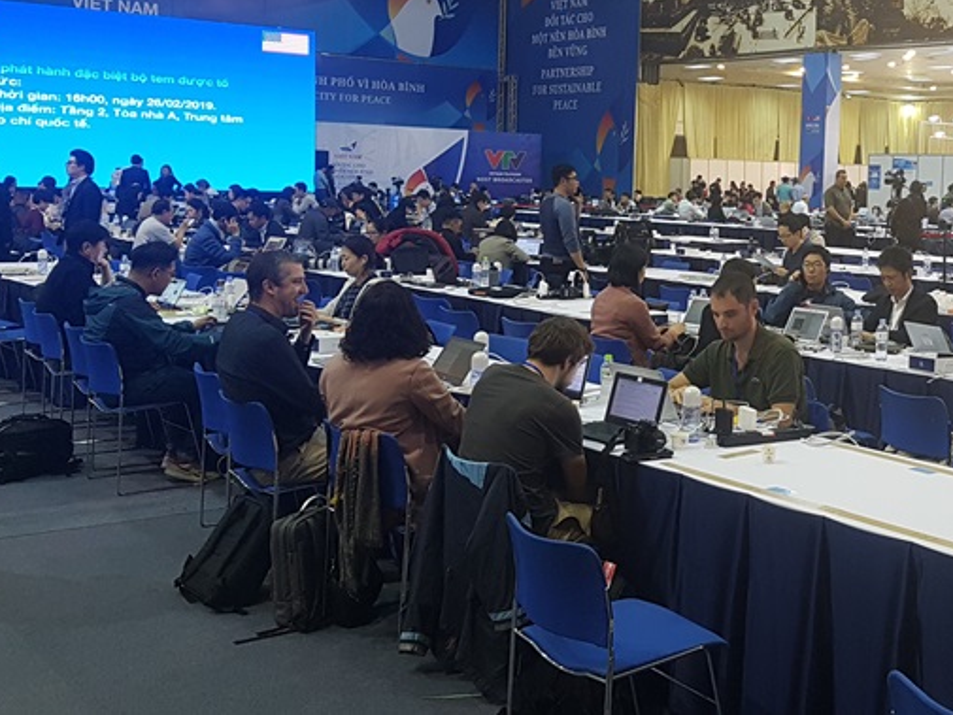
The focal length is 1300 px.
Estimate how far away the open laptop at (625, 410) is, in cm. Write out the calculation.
Edges: (583, 424), (658, 423)
Physical size ~ 24.3 cm
Size in pixels = sqrt((658 - 583)**2 + (424 - 423)**2) = 75 px
Distance = focal length * physical size / size in pixels = 1300 * 24.3 / 75 = 421.2 cm
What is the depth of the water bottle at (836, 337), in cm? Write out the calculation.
Edges: (837, 315), (837, 354)
Physical size ~ 19.0 cm
Size in pixels = 354 - 315 = 39 px
Distance = focal length * physical size / size in pixels = 1300 * 19.0 / 39 = 633.3 cm
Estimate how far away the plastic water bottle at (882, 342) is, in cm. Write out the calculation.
Edges: (881, 318), (882, 360)
Physical size ~ 20.4 cm
Size in pixels = sqrt((882 - 881)**2 + (360 - 318)**2) = 42 px
Distance = focal length * physical size / size in pixels = 1300 * 20.4 / 42 = 631.4 cm
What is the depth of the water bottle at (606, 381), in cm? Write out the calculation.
Edges: (609, 353), (602, 400)
Physical size ~ 19.3 cm
Size in pixels = sqrt((609 - 602)**2 + (400 - 353)**2) = 48 px
Distance = focal length * physical size / size in pixels = 1300 * 19.3 / 48 = 522.7 cm
